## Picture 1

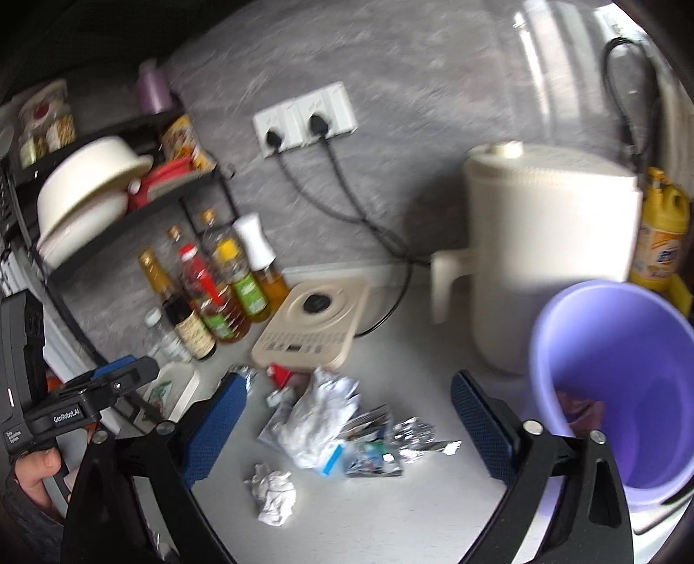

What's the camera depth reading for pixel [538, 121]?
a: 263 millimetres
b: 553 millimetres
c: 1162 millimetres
a

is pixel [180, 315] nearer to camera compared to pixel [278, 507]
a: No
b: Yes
a

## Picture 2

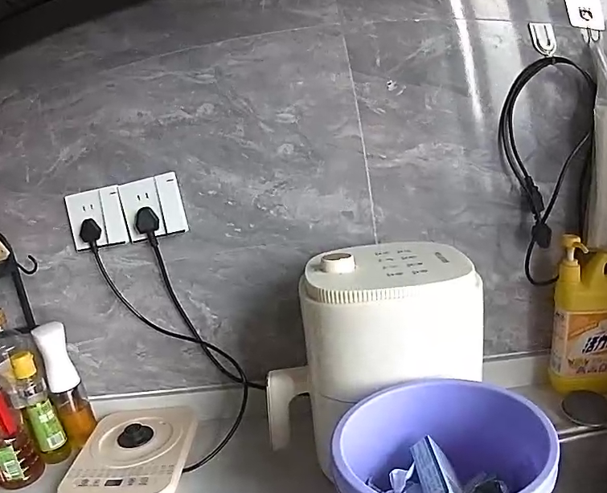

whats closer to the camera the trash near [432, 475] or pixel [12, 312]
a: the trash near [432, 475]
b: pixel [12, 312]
a

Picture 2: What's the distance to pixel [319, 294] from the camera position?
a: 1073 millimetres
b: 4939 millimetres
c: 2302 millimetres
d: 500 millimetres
d

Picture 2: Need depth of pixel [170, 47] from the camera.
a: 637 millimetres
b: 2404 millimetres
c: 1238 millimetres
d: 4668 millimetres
a

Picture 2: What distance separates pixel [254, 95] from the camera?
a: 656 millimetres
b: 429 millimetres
a

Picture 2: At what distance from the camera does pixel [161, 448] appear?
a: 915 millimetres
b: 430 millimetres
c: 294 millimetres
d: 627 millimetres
d

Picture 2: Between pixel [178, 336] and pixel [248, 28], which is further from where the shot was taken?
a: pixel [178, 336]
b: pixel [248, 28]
a

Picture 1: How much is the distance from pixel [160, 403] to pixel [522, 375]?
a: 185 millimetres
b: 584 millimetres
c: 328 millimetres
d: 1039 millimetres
b

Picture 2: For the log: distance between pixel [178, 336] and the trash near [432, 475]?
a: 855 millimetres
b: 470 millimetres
b

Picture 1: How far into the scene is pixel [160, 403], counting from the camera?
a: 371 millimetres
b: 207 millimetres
a

